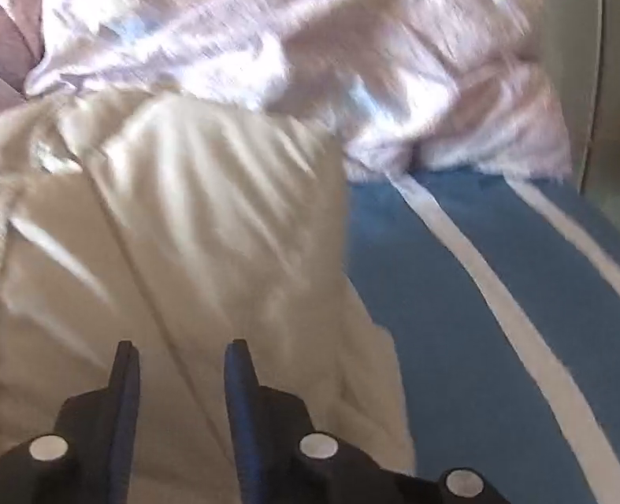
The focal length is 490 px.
what depth is the spot at (574, 343) at
Answer:
approximately 31.0 cm
Which of the spot at (169, 60) and the spot at (449, 375) is at the greater distance from the camera?
Answer:
the spot at (169, 60)
how far away is the spot at (87, 233) from the camera in this shot
Answer:
approximately 14.5 cm
What's the range from the camera to the spot at (227, 155)?
Answer:
approximately 17.6 cm
Report the depth value at the spot at (493, 366).
Answer:
approximately 29.9 cm
How far into the scene is the spot at (35, 382), counting from the camera?
Answer:
approximately 11.6 cm
